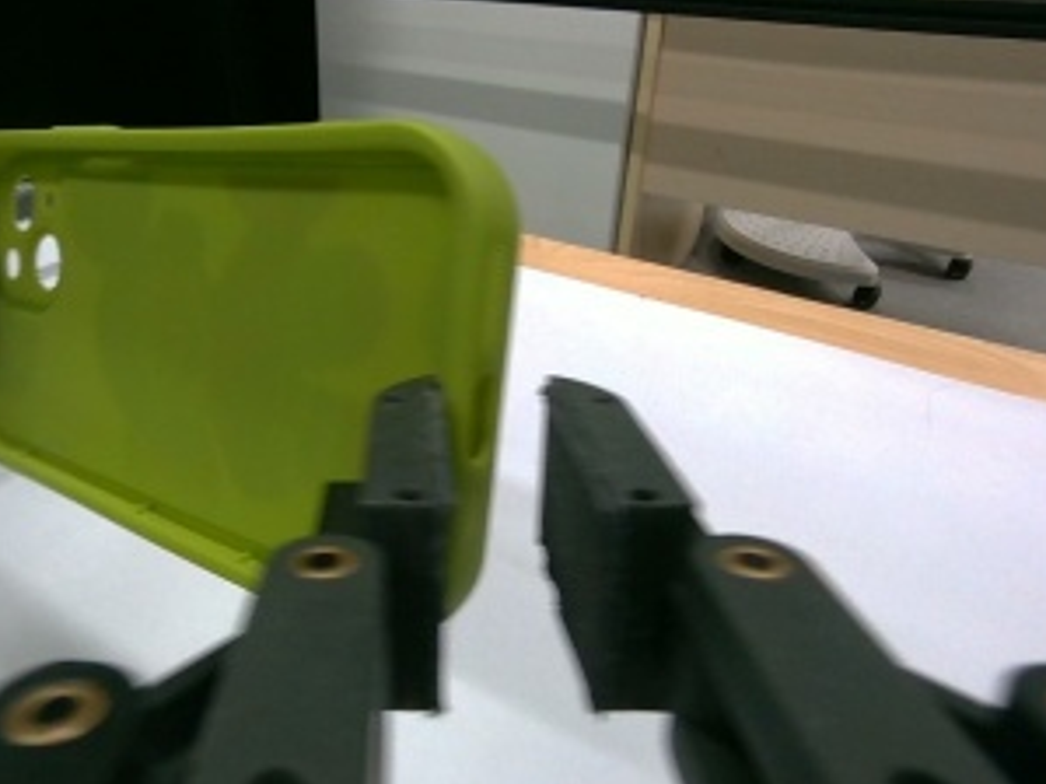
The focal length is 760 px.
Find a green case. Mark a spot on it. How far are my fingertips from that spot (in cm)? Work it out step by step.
Where the fingertips would meet: pixel (486, 439), depth ≈ 11.2 cm
Green case: pixel (281, 278), depth ≈ 13.8 cm
Ahead = object depth − fingertip depth = 13.8 − 11.2 = 2.6 cm
Right of the fingertips ≈ -3.5 cm
Down from the fingertips ≈ -2.8 cm
Straight-line distance = √(ahead² + right² + down²) = √(2.6² + (-3.5)² + (-2.8)²) = 5.2 cm
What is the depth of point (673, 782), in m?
0.195
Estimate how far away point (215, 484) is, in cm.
16.1
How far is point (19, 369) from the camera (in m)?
0.191
